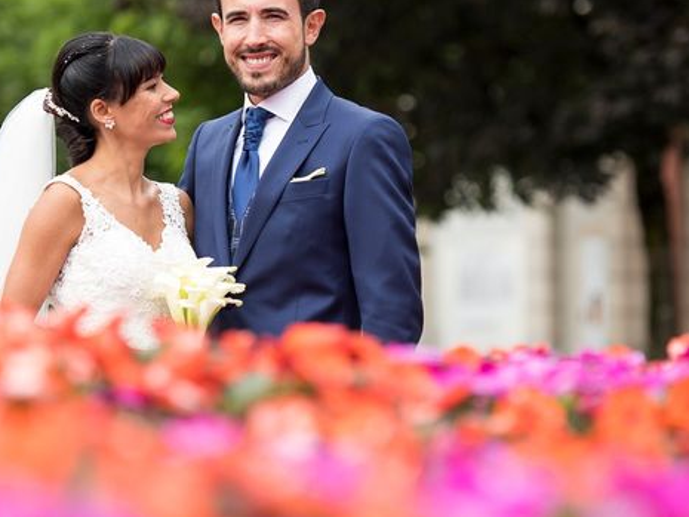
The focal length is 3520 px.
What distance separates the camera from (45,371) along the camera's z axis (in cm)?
507

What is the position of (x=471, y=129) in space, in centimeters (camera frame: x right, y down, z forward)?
(148, -149, 4083)

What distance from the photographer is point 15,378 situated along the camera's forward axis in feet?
16.0

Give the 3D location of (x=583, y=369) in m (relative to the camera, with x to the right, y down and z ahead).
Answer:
(0.43, 0.20, 6.35)

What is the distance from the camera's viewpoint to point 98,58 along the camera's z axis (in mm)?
11116

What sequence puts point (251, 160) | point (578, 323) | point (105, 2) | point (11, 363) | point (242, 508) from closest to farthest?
point (242, 508) < point (11, 363) < point (251, 160) < point (105, 2) < point (578, 323)

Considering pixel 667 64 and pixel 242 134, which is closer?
pixel 242 134

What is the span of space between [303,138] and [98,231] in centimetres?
95

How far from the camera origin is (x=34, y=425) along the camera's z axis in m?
3.69

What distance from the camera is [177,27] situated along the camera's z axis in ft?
147

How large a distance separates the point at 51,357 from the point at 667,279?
121 ft

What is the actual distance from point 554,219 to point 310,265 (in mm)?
54145

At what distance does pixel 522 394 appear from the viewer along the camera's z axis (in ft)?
17.2

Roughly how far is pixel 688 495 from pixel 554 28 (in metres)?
37.2

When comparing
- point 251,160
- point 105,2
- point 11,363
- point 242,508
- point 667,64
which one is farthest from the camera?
point 105,2

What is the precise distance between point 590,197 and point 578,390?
3595 centimetres

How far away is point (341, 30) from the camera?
40.4 metres

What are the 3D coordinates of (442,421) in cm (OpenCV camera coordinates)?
(15, 25, 531)

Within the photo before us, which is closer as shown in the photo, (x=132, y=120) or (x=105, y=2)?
(x=132, y=120)

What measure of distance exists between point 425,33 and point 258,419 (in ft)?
121

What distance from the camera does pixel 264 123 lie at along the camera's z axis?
10282mm

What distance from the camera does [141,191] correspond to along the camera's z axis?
11.2m

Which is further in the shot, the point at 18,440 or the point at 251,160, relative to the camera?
the point at 251,160
